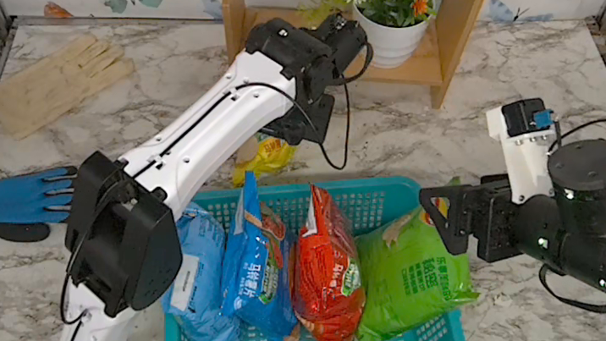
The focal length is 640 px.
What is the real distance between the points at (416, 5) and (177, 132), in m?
0.534
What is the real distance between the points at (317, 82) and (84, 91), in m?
0.601
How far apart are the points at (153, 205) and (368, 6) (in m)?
0.586
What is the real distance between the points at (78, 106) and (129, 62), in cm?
12.6
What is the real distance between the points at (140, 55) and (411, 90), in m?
0.498
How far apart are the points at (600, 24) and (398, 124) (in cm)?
50.4
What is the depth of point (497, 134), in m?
0.602
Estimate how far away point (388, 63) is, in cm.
105.6
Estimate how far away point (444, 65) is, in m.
1.058
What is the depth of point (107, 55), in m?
1.166
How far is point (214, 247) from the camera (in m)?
0.760
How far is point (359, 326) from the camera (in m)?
0.812
